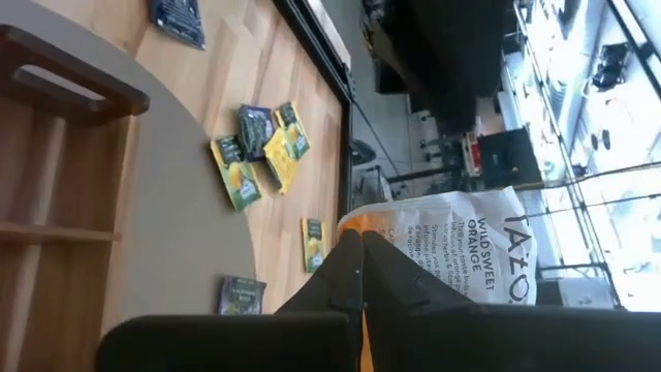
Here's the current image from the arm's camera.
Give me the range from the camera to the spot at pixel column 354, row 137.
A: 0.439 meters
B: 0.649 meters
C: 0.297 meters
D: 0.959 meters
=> B
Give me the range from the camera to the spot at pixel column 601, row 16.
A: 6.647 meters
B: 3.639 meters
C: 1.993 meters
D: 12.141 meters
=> B
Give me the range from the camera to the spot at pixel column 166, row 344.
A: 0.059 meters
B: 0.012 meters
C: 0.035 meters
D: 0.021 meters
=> C
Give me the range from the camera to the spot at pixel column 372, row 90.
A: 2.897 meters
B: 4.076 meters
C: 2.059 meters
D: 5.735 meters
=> B
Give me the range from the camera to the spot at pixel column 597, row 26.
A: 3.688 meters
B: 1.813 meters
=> A
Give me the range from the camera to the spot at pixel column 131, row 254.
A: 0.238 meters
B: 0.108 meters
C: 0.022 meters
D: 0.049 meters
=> A
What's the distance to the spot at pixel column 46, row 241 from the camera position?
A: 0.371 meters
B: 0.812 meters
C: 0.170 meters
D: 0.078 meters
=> C
